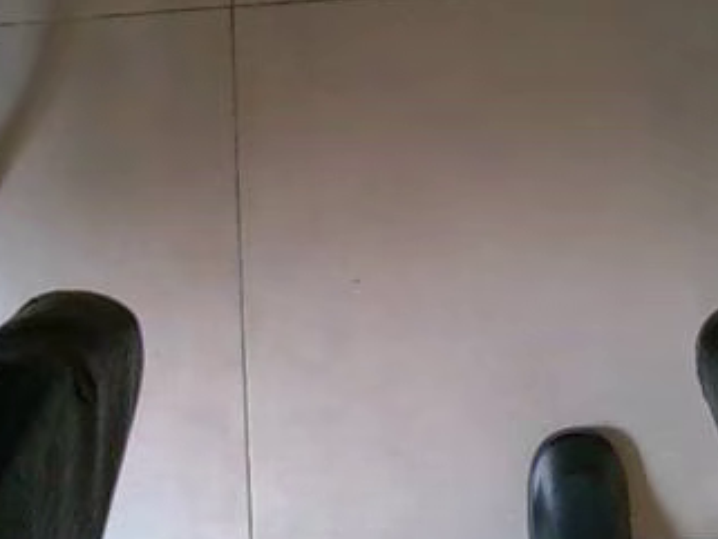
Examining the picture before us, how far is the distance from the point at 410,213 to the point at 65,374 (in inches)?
22.05

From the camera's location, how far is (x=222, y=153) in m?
0.648

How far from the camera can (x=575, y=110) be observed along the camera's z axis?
622 mm

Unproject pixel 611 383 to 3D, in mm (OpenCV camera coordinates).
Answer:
(175, 79, 623)

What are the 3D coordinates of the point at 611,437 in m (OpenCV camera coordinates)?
(0.175, 0.116, 0.625)

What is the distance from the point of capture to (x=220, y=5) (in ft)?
2.122

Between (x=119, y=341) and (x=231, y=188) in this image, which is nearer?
(x=119, y=341)

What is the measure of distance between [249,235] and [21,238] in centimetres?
17.0

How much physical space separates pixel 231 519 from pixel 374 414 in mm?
131

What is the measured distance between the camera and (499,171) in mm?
628

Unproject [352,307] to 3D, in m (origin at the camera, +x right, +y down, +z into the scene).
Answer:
(-0.004, 0.027, 0.641)

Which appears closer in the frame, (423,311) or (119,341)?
(119,341)

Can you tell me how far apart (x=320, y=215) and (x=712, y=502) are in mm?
335

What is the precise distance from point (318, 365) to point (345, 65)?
212 mm

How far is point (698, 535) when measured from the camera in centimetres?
62.0

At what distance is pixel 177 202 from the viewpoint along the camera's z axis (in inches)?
25.68

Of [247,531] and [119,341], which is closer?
[119,341]

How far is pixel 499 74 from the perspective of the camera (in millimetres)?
627

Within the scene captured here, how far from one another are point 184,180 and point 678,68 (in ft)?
1.154

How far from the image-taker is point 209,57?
0.648 m

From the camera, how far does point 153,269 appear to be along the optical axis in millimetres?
655
